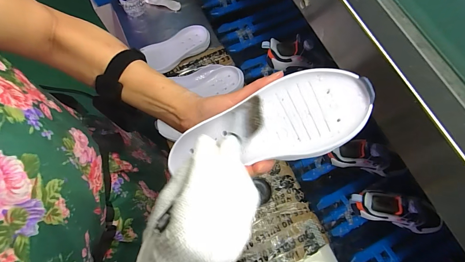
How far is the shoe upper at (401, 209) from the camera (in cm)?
59.2
